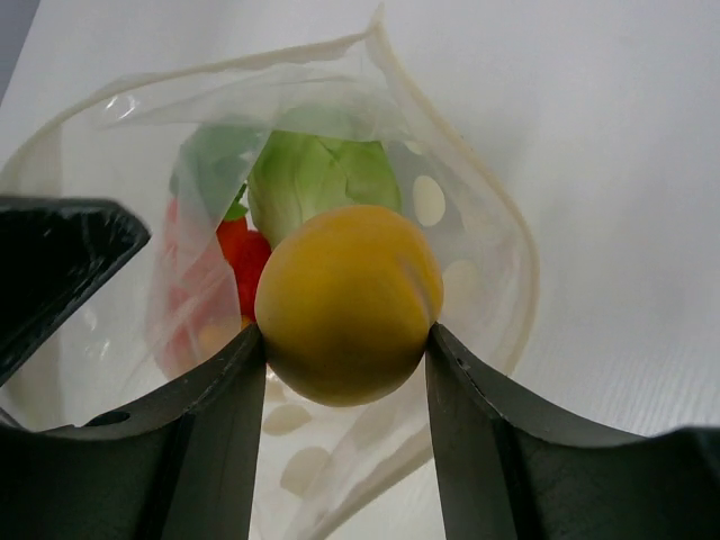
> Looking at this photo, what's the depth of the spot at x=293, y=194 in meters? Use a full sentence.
The estimated depth of the spot at x=293, y=194 from the camera is 0.229 metres.
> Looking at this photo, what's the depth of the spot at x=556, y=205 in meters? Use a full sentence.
The estimated depth of the spot at x=556, y=205 from the camera is 0.267 metres.
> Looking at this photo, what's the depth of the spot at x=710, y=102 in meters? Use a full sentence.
The estimated depth of the spot at x=710, y=102 from the camera is 0.244 metres.
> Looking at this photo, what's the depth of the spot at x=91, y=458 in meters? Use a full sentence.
The estimated depth of the spot at x=91, y=458 from the camera is 0.045 metres.
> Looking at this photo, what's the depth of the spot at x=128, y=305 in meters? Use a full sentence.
The estimated depth of the spot at x=128, y=305 from the camera is 0.383 metres.
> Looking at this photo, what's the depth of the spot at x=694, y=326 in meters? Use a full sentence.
The estimated depth of the spot at x=694, y=326 from the camera is 0.235 metres.
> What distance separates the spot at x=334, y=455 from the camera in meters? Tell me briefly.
The depth at the spot at x=334, y=455 is 0.302 metres.
